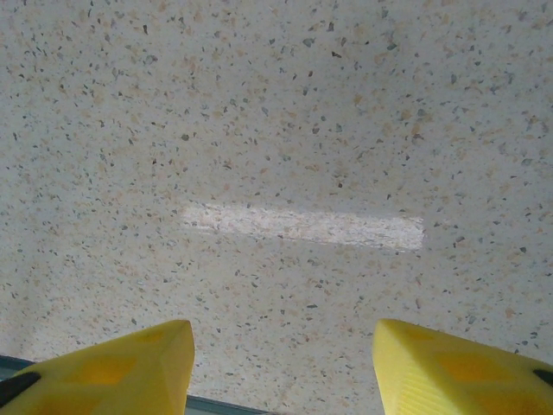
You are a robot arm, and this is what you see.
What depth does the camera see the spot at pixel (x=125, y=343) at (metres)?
Around 0.075 m.

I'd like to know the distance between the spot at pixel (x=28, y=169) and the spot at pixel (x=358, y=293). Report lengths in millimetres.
Looks like 199 mm.

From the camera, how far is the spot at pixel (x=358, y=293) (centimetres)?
About 17.6 cm.

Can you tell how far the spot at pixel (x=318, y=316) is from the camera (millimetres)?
Somewhere near 188 mm.

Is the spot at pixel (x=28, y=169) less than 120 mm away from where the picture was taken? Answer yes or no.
no

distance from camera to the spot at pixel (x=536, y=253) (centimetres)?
About 14.6 cm from the camera.

